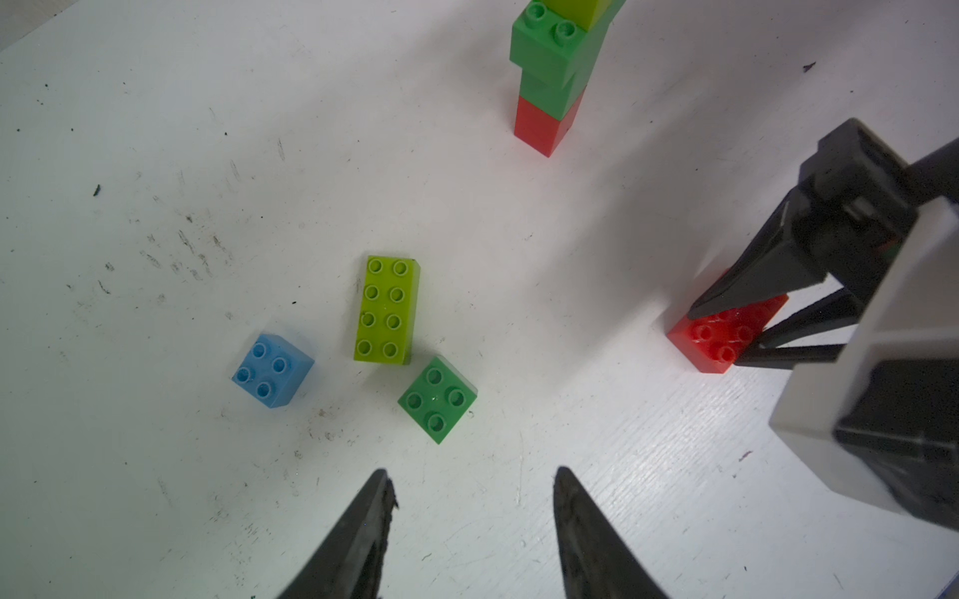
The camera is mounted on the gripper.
Q1. The green square @ x=438, y=399 less wide than 0.66 inches?
[1] Yes
[2] No
A1. [2] No

Q2. Estimate depth: the spoon build.
[1] 6.5 inches
[2] 3.0 inches
[3] 9.5 inches
[4] 4.4 inches
A2. [1] 6.5 inches

Q3. Camera distance of the green square @ x=438, y=399?
[1] 14.2 inches
[2] 7.2 inches
[3] 28.1 inches
[4] 55.6 inches
A3. [2] 7.2 inches

Q4. Distance between the green square @ x=438, y=399 and the blue square @ x=272, y=370 please
[1] 4.2 inches
[2] 2.1 inches
[3] 0.5 inches
[4] 1.0 inches
A4. [1] 4.2 inches

Q5. If I'm looking through this camera, how far away is the blue square @ x=272, y=370?
[1] 5.0 inches
[2] 8.1 inches
A5. [2] 8.1 inches

